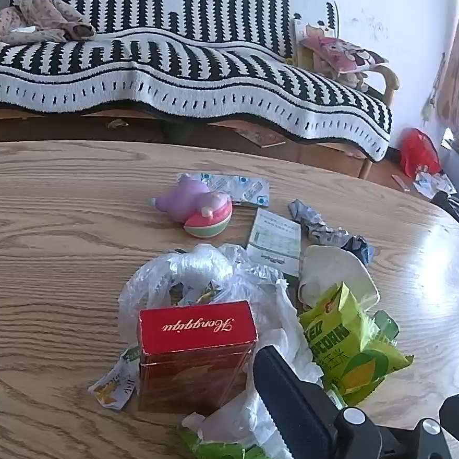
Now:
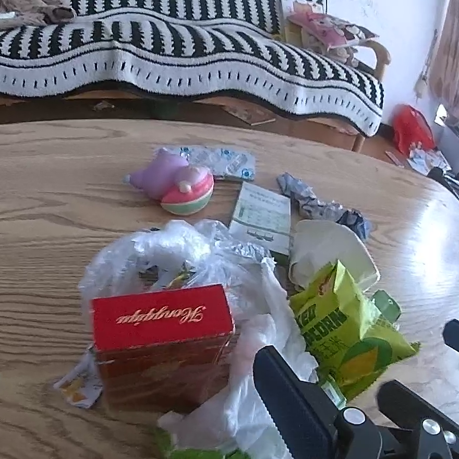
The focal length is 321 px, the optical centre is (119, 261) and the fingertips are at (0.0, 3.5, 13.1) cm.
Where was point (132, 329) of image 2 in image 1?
[175, 336]
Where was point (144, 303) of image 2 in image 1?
[184, 315]
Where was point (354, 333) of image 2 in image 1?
[355, 346]
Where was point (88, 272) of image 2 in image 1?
[128, 287]
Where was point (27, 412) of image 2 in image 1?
[60, 413]
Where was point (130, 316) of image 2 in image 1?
[173, 325]
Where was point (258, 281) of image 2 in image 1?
[273, 300]
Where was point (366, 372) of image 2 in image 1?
[365, 381]
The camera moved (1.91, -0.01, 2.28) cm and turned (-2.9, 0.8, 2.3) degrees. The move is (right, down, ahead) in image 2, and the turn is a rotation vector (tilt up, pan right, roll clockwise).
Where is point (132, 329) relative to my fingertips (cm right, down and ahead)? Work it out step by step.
Match in image 1: (175, 336)
Lens distortion: small
With the camera's turn undone = (175, 336) rotated by (2.9, -0.8, -2.3) degrees = (172, 317)
Disparity in x = 172 - 132 = 40 px
Pixels from centre = 172 - 119 = 53 px
Depth = (focal length * move right - pixels from centre * move ahead) / disparity = (321 * 1.91 - 53 * 2.28) / 40 = (613.11 - 120.84) / 40 = 492.27 / 40 = 12.3 cm
Right of the camera = (x - centre x) * depth / focal length = (132 - 119) * 12.3 / 321 = 0.5 cm
Down from the camera = (y - centre y) * depth / focal length = (329 - 261) * 12.3 / 321 = 2.6 cm
Offset = (right, down, depth) - fingertips = (0.5, 2.6, 12.3) - (0.0, 3.5, 13.1) = (0.5, -0.9, -0.8) cm
Between the fingers? yes
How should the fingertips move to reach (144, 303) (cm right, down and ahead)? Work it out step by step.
Match in image 1: (184, 315)
Lens distortion: small
With the camera's turn undone = (184, 315) rotated by (2.9, -0.8, -2.3) degrees = (181, 296)
Disparity in x = 181 - 144 = 37 px
Pixels from centre = 181 - 119 = 62 px
Depth = (focal length * move right - pixels from centre * move ahead) / disparity = (321 * 1.91 - 62 * 2.28) / 37 = (613.11 - 141.36) / 37 = 471.75 / 37 = 12.8 cm
Right of the camera = (x - centre x) * depth / focal length = (144 - 119) * 12.8 / 321 = 1.0 cm
Down from the camera = (y - centre y) * depth / focal length = (303 - 261) * 12.8 / 321 = 1.7 cm
Offset = (right, down, depth) - fingertips = (1.0, 1.7, 12.8) - (0.0, 3.5, 13.1) = (1.0, -1.8, -0.3) cm
Between the fingers? maybe
